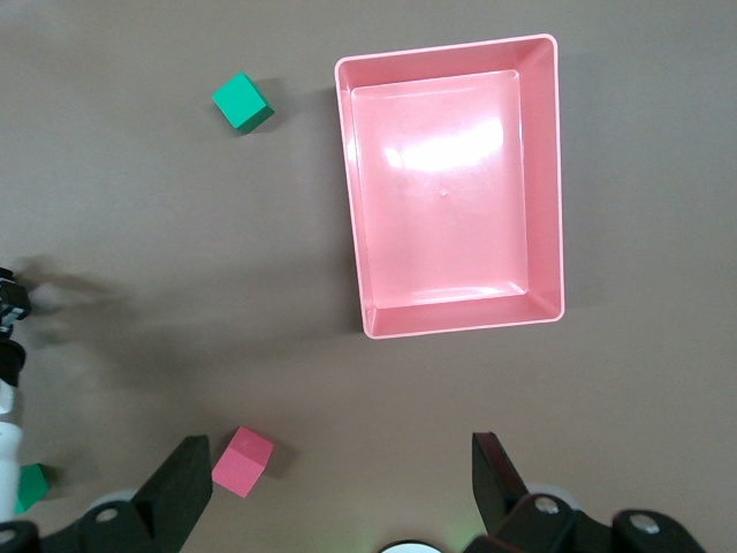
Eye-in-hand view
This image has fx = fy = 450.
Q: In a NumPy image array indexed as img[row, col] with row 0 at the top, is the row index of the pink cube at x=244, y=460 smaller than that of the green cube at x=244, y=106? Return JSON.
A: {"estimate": "no"}
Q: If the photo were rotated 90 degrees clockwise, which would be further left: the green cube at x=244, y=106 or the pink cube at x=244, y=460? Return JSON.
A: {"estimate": "the pink cube"}
